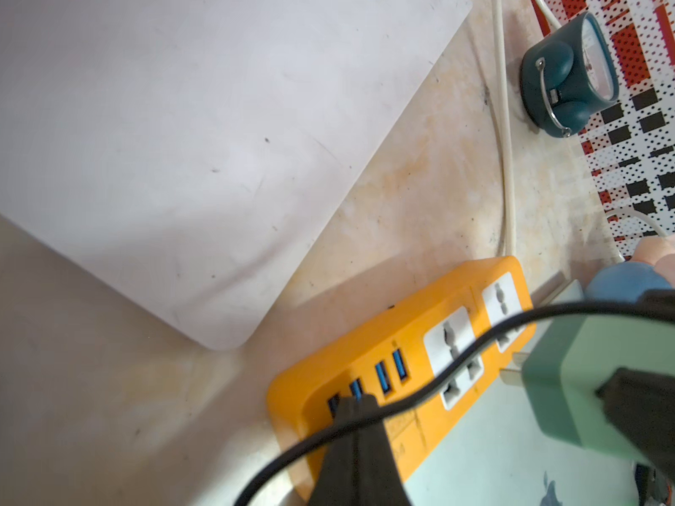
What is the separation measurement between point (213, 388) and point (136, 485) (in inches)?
1.19

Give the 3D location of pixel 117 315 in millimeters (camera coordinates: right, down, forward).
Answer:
(-68, 18, 93)

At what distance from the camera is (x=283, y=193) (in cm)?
11.2

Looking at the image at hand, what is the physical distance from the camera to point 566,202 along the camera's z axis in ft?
1.004

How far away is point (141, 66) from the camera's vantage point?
0.093m

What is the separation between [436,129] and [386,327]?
138 mm

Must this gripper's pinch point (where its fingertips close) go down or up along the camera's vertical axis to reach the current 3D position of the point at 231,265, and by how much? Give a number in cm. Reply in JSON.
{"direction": "up", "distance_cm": 4.5}

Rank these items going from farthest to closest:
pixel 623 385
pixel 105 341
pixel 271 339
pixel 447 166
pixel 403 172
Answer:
1. pixel 447 166
2. pixel 403 172
3. pixel 271 339
4. pixel 105 341
5. pixel 623 385

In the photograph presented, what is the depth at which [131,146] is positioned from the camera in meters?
0.089

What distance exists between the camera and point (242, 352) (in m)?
0.111

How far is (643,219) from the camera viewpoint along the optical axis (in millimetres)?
401

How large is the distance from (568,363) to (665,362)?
0.022 meters

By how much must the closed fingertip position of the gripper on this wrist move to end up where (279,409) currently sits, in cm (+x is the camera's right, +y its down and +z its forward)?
(-2.6, 0.3, 0.9)

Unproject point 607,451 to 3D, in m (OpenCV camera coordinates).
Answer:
(0.079, 0.055, 0.079)

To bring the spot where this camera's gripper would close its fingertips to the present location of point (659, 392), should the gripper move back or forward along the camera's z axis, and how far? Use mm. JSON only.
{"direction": "back", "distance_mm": 33}

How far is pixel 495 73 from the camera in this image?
25.4 centimetres

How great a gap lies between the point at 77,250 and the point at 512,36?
392mm

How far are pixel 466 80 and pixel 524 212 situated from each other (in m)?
0.120

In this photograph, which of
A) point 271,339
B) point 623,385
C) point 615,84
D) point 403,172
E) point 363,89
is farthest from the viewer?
point 615,84

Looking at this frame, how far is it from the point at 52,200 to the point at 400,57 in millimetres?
166

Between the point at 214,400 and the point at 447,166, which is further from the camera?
the point at 447,166

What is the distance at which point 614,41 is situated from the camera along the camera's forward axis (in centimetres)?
34.9

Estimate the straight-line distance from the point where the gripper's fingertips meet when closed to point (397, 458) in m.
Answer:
0.031

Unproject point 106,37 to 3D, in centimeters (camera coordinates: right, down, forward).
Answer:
(-7.0, -6.1, 9.0)

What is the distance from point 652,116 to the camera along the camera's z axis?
350 mm

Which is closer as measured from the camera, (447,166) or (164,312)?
(164,312)
